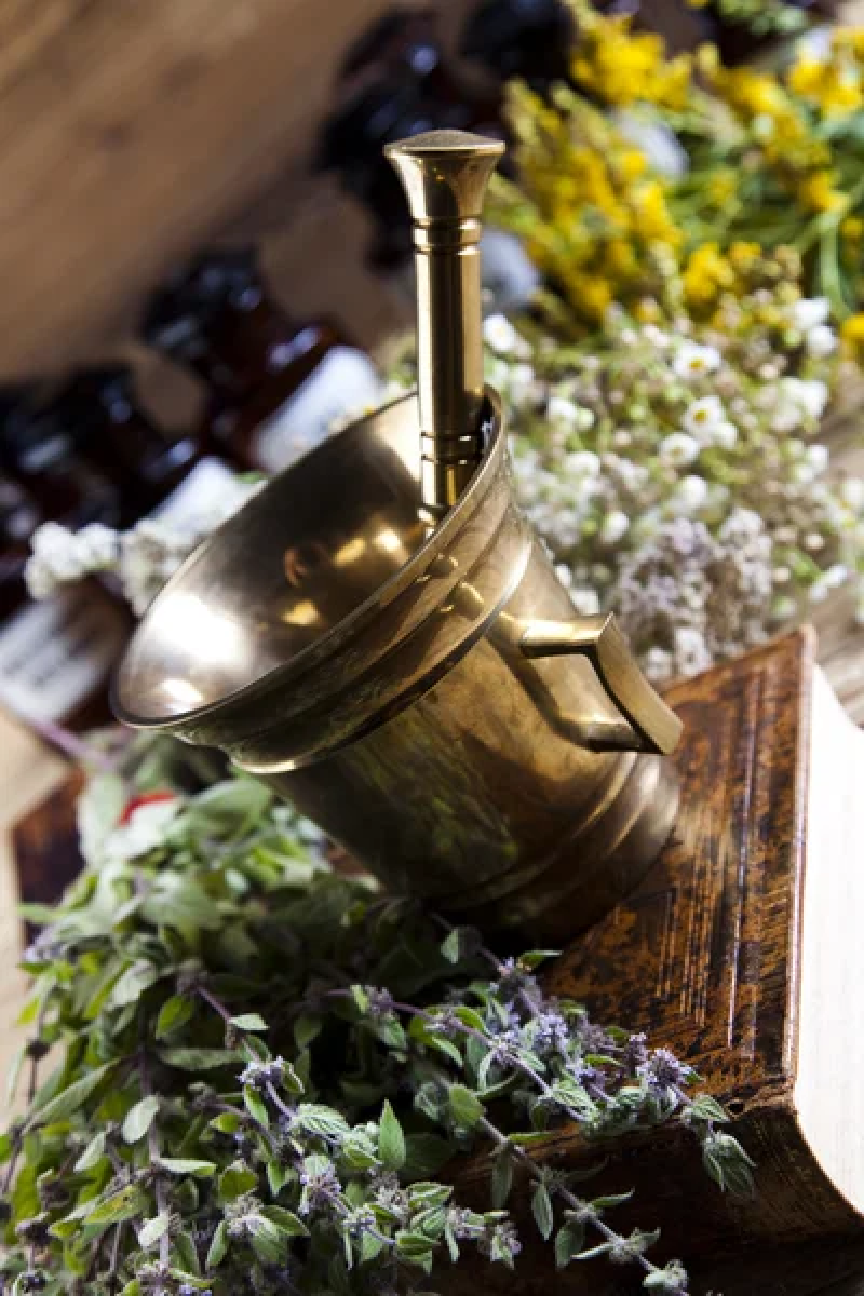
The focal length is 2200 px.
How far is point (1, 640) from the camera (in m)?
0.84
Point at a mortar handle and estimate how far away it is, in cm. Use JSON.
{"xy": [610, 675], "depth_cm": 51.3}
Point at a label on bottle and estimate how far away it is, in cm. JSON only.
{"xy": [318, 407], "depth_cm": 80.5}
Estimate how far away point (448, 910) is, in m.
0.56
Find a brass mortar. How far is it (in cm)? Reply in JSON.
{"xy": [420, 670], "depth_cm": 50.3}
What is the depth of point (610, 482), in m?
0.69
